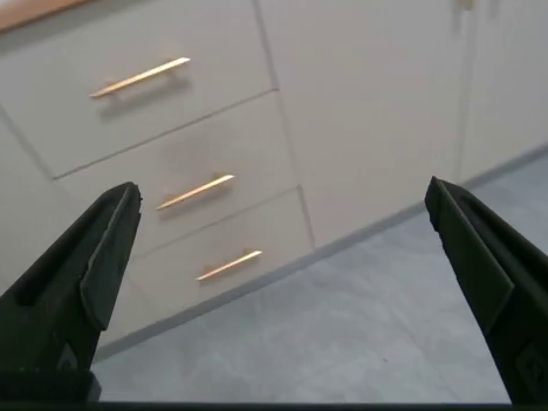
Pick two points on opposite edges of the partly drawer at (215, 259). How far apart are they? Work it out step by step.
True span ~ 41.2 cm
Edge pixels: (143, 291), (304, 221)
Span in the image = sqrt((304 - 143)**2 + (291 - 221)**2) = 176 px
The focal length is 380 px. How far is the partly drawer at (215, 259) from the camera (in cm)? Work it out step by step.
Distance from the camera = focal length * true span / span in the image = 380 * 41.2 / 176 = 89.0 cm
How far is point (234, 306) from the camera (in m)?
0.97
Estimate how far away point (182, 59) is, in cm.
59.6
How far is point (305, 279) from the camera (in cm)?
97.7
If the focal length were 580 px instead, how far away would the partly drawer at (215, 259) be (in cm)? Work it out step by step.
Distance from the camera = focal length * true span / span in the image = 580 * 41.2 / 176 = 135.8 cm
